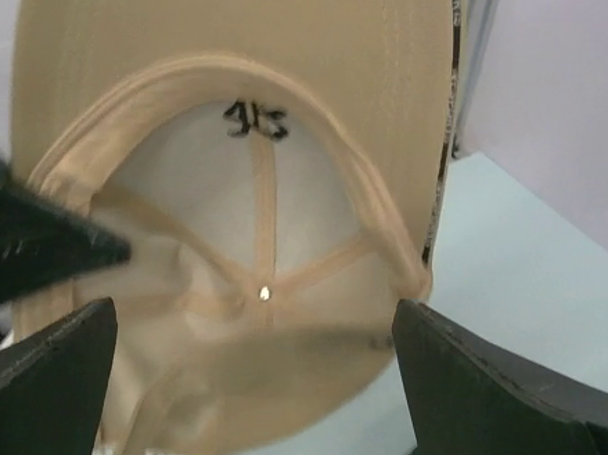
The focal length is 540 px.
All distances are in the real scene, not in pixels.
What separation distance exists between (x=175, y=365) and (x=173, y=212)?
0.082 m

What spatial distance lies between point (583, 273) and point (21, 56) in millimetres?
685

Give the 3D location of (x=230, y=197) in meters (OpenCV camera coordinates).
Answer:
(-0.038, -0.016, 0.276)

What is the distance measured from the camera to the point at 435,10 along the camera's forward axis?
19.0 centimetres

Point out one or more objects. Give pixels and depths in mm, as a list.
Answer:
- tan hat (252, 50): 218 mm

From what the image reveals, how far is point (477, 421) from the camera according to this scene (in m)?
0.096

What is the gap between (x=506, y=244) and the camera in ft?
2.412

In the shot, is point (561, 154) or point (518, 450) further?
point (561, 154)

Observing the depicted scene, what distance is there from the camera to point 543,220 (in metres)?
0.763

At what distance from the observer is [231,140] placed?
0.261m

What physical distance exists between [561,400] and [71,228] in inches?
8.29

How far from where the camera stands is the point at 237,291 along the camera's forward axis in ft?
0.957

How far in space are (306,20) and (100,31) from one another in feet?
0.273

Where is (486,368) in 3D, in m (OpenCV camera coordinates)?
(0.031, 0.024, 0.096)

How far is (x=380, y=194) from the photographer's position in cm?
20.9

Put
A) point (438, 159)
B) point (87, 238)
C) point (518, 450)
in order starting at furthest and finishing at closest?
point (87, 238), point (438, 159), point (518, 450)

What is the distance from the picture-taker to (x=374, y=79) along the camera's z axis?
0.207m

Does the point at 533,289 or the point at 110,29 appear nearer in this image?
the point at 110,29
